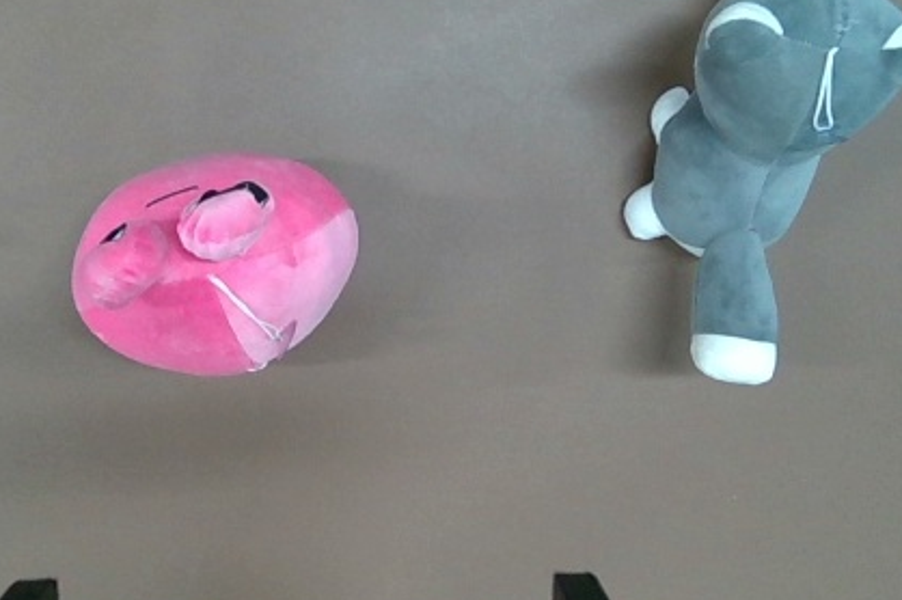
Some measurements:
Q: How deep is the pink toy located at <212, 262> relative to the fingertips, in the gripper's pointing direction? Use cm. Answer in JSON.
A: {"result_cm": 31.9}
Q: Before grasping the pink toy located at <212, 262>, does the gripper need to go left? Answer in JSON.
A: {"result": true}
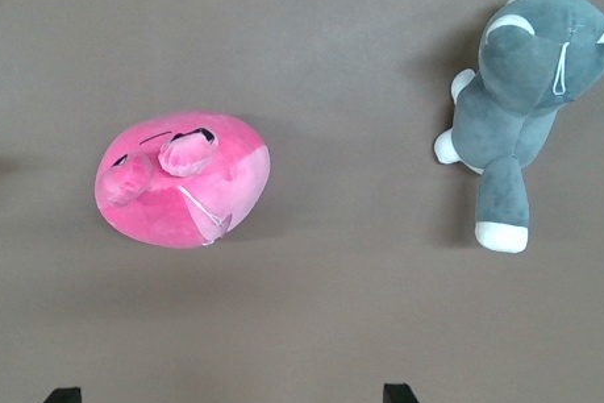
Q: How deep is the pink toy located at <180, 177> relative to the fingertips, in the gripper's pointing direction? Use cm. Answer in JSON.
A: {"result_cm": 32.3}
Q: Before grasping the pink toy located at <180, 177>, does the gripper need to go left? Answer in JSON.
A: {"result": true}
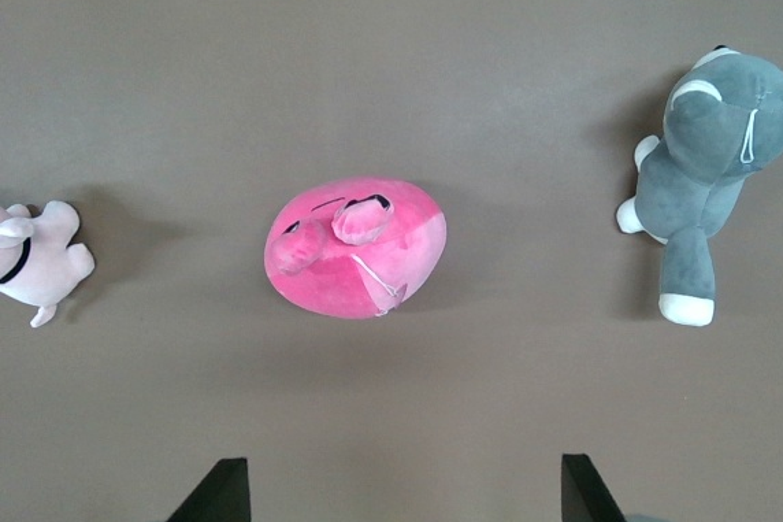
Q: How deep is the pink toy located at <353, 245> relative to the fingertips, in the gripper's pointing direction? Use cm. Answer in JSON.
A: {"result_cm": 32.4}
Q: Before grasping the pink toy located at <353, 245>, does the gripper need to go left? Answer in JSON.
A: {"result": true}
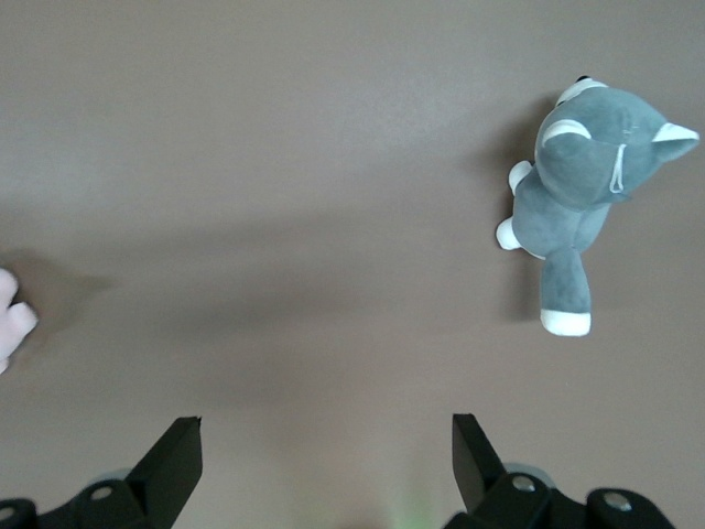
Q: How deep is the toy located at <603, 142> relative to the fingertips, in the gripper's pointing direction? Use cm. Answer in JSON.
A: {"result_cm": 23.9}
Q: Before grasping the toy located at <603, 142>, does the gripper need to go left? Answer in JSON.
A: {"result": false}
